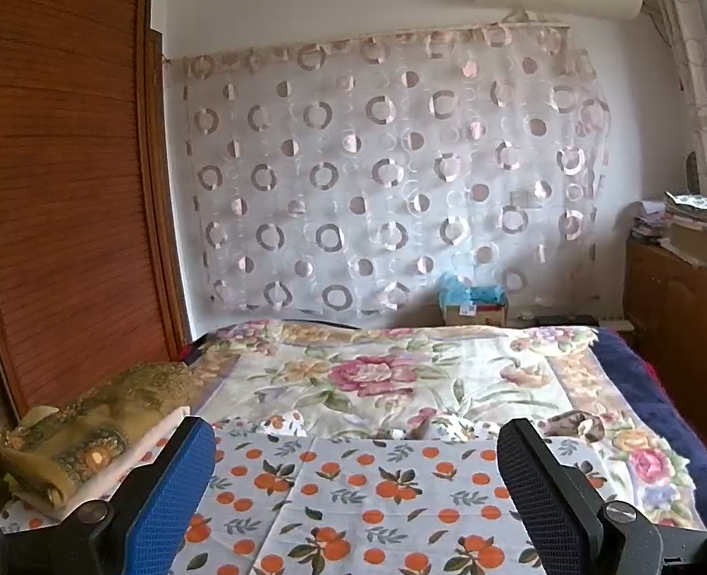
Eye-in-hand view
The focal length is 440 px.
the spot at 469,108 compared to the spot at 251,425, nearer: The spot at 251,425
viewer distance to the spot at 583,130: 186.0 cm
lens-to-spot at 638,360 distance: 117.2 cm
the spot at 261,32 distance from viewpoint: 201.2 cm
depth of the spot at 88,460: 40.9 cm
